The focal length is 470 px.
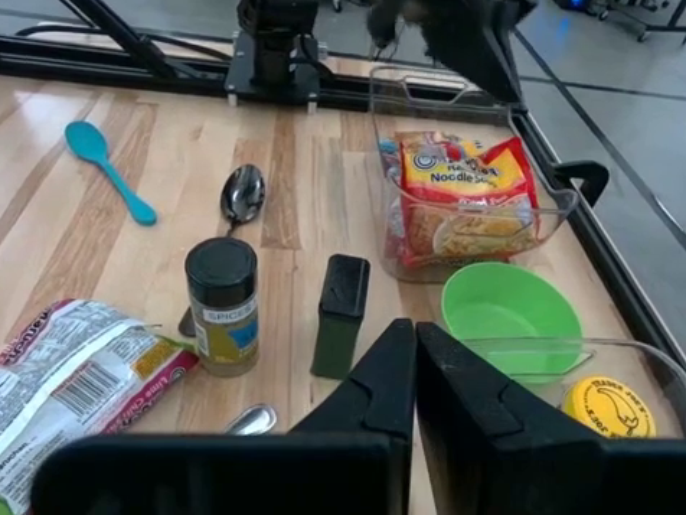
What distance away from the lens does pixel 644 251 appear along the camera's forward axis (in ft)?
6.420

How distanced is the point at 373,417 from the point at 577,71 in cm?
393.8

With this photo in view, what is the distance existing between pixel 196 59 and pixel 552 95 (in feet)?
9.431

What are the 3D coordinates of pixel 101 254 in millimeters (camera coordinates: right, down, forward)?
(-215, -3, 431)

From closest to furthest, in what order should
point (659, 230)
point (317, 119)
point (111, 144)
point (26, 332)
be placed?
point (26, 332) < point (111, 144) < point (317, 119) < point (659, 230)

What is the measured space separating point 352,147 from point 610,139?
264.3 centimetres

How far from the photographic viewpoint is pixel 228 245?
308 mm

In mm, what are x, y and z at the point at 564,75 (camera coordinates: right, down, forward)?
(1582, -1298, 3246)

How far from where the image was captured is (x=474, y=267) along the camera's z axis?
410 mm

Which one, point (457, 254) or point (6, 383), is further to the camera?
point (457, 254)

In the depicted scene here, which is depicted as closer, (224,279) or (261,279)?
(224,279)

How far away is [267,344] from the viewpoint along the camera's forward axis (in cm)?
38.5

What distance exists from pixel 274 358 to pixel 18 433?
0.543 ft

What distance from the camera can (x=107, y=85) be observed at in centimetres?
63.7

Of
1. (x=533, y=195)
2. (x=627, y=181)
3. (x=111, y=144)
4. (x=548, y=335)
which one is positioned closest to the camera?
(x=548, y=335)

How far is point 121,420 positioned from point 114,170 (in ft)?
0.981

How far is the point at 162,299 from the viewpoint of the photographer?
0.404m

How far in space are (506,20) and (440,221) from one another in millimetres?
168

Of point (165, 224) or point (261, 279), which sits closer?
point (261, 279)

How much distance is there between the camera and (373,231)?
49.8 cm

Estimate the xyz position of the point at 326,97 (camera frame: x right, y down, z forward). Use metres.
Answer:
(-0.022, -0.225, 0.663)

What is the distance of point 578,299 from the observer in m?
0.460

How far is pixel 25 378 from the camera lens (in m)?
0.297
